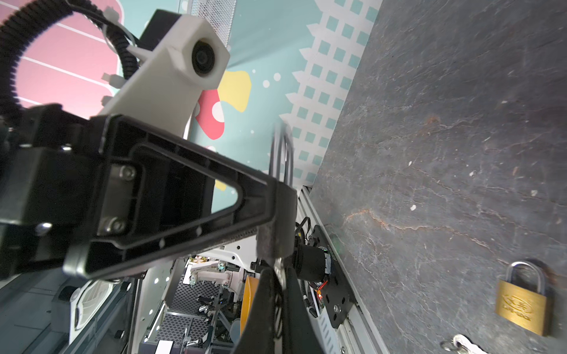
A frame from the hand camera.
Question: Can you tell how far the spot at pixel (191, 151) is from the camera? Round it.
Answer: Roughly 3 inches from the viewpoint.

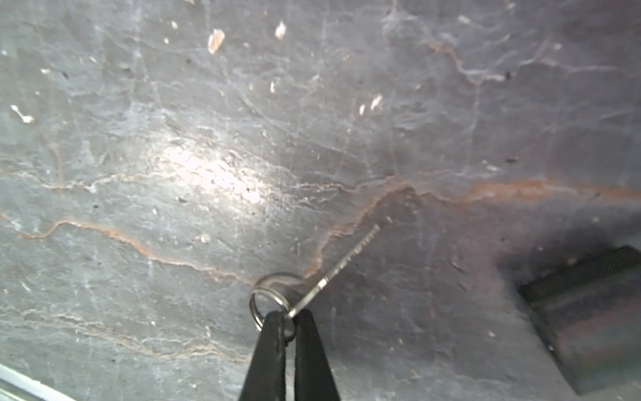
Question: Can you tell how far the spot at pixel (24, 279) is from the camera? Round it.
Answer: Roughly 4 inches from the viewpoint.

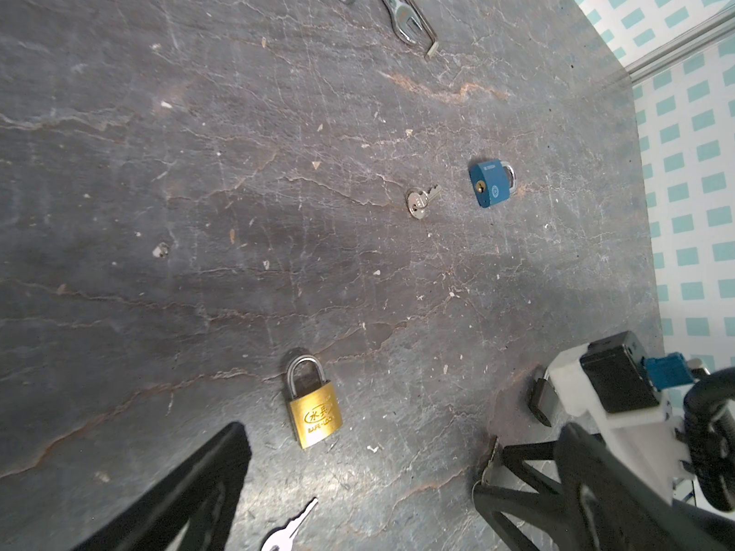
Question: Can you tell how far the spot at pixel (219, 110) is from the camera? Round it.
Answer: Roughly 7 inches from the viewpoint.

